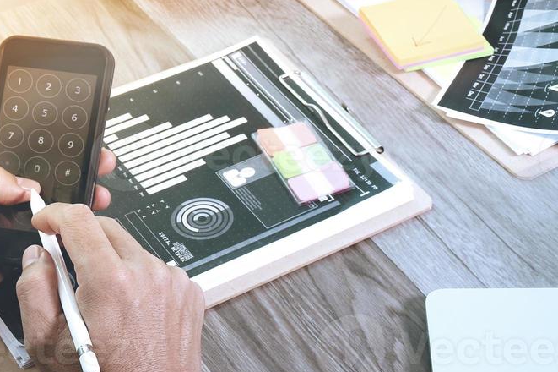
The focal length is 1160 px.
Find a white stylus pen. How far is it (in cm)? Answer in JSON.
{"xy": [67, 297], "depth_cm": 53.6}
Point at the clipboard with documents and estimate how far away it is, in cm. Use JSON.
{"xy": [173, 202], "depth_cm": 63.2}
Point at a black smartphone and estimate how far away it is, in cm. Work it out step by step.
Position in the image: (41, 135)
Edge pixels: (2, 269), (68, 43)
Size in the image = sqrt((68 - 2)^2 + (269 - 43)^2) = 235 px
True size: about 12.5 cm
Depth = focal length * true size / size in the image = 1160 * 12.5 / 235 = 61.7 cm
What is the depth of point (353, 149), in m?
0.666
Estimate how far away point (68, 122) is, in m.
0.619
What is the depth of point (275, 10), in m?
0.783
